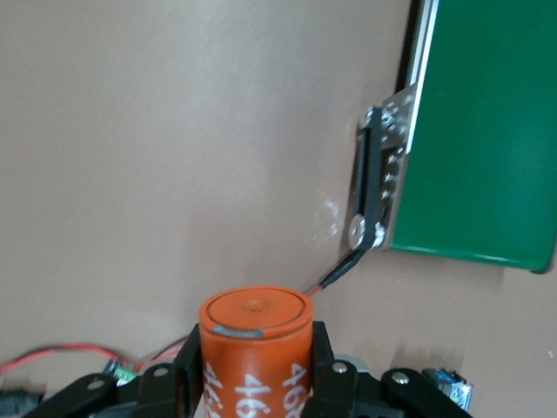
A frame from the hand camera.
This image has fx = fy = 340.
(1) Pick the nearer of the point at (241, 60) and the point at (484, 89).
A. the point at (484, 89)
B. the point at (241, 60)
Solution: A. the point at (484, 89)
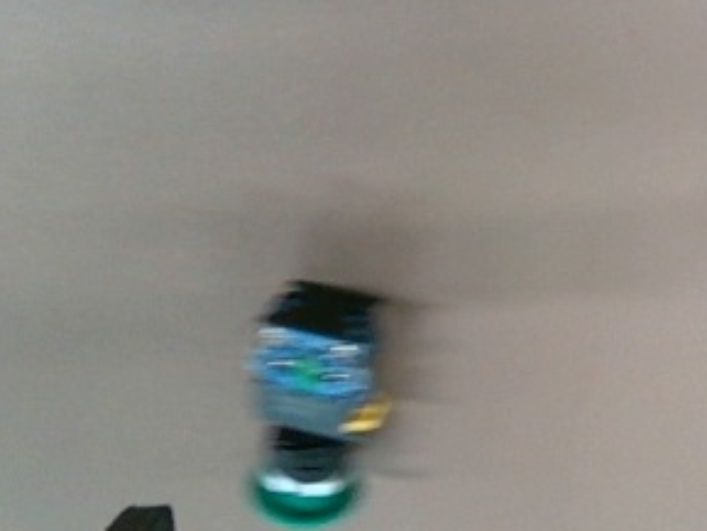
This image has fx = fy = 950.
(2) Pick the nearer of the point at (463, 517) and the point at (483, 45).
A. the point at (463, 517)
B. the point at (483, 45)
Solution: B. the point at (483, 45)
